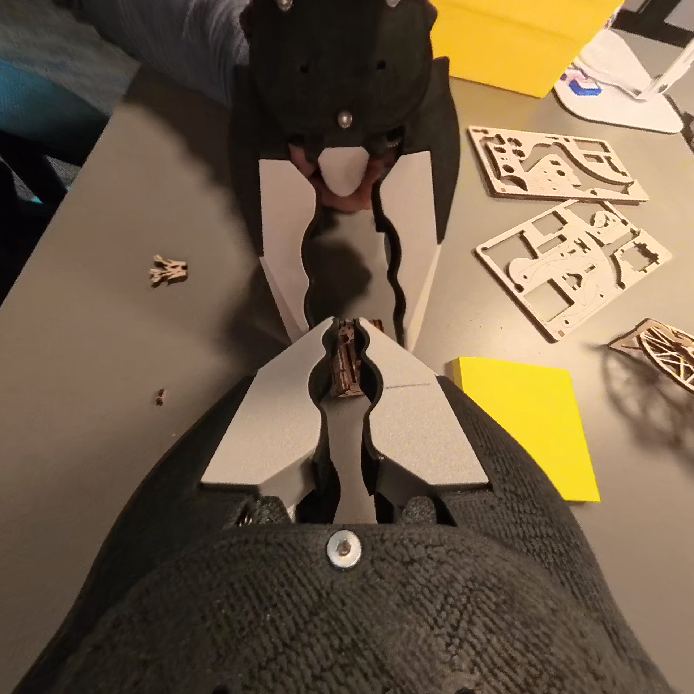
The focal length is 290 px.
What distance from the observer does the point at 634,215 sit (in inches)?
10.84

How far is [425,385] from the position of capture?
0.092 m

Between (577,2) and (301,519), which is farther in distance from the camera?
(577,2)

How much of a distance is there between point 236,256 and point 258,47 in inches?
4.09

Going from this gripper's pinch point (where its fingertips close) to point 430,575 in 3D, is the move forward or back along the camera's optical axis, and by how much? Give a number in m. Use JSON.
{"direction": "back", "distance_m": 0.106}

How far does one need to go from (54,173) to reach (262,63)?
0.511 meters

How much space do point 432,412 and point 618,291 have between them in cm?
25.0

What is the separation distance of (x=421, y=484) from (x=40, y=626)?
16.6 centimetres

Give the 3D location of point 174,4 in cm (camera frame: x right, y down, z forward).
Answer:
(-10.6, -21.1, 17.9)

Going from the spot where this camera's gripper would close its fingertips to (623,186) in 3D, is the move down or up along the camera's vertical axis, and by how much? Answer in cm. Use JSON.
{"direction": "up", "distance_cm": 14.7}

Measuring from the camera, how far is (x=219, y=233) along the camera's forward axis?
0.640 feet

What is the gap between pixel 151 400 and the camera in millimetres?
151

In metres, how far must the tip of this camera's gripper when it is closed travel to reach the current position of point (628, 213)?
0.316

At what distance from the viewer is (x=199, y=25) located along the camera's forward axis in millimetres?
180

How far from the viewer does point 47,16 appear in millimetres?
1261

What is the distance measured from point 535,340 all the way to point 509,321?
21 mm

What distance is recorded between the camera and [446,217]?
5.38 inches

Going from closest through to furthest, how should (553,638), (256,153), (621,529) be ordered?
1. (553,638)
2. (256,153)
3. (621,529)

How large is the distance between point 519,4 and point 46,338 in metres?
0.442

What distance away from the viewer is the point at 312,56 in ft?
0.371

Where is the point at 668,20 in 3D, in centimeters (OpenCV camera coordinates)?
(113.6, -115.3, 102.7)

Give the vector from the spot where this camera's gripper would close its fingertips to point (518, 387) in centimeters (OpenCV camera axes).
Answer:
(10.6, 3.8, 2.7)

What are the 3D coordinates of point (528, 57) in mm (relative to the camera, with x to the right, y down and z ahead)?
(183, -291, 292)

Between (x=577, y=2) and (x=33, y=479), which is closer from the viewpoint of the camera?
(x=33, y=479)

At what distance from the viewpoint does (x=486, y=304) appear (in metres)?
0.209

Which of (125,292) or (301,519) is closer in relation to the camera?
(301,519)

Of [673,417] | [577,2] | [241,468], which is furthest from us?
[577,2]
